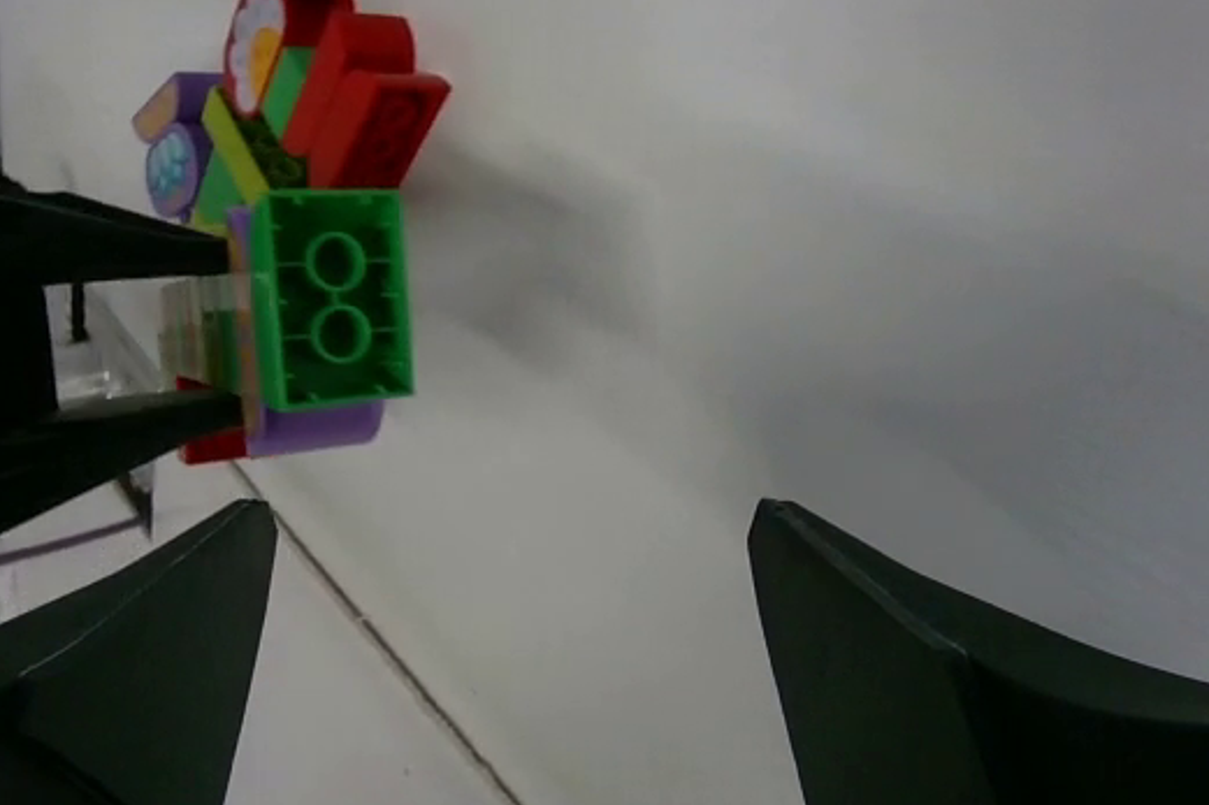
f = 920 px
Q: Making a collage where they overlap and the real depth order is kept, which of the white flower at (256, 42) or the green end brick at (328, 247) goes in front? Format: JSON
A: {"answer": "the green end brick"}
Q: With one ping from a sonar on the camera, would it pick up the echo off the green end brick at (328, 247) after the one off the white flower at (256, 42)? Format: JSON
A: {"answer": "no"}
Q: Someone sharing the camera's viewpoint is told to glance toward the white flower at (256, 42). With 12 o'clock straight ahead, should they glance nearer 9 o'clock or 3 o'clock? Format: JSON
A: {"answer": "9 o'clock"}
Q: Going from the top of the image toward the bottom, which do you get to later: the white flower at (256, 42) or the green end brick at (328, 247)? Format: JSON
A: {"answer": "the green end brick"}
